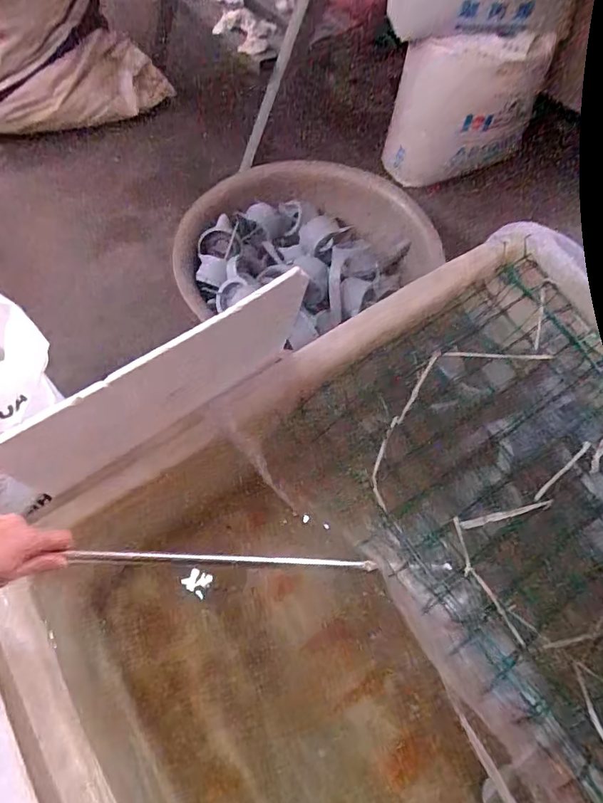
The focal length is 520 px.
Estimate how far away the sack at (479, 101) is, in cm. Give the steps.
Opposite edges: (387, 172), (555, 36)
Physical span ≈ 51.4 cm
Span in the image = √((555 - 387)² + (172 - 36)²) = 216 px
Depth = focal length × physical span / span in the image = 520 × 51.4 / 216 = 123.7 cm
